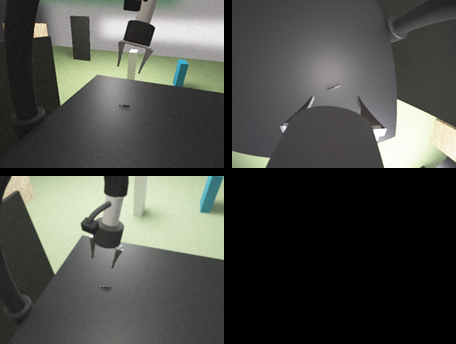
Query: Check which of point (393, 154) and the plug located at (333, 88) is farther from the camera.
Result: point (393, 154)
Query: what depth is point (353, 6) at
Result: Roughly 27.9 centimeters from the viewpoint.
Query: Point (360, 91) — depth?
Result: 32.0 centimeters, roughly.
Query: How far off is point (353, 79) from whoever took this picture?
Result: Somewhere near 31.1 centimeters.
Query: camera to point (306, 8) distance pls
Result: Around 25.7 centimeters.
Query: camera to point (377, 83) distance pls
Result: 32.5 centimeters.
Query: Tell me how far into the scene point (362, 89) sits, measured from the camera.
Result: I'd estimate 32.0 centimeters.
